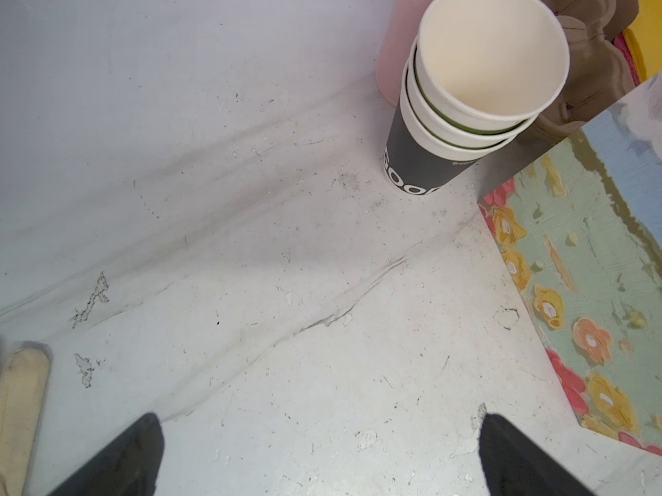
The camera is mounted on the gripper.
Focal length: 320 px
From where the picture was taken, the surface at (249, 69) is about 0.335 m away.
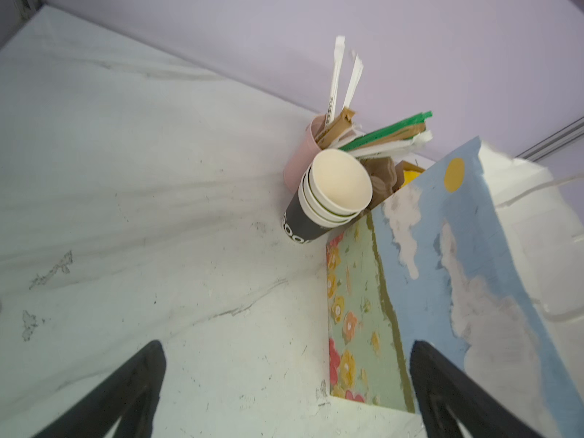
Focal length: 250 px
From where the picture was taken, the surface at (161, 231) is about 0.339 m away.
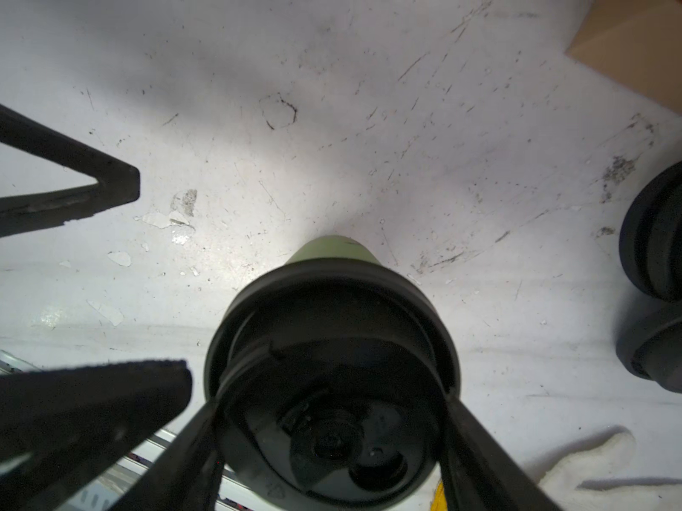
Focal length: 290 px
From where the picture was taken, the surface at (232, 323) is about 0.092 m away.
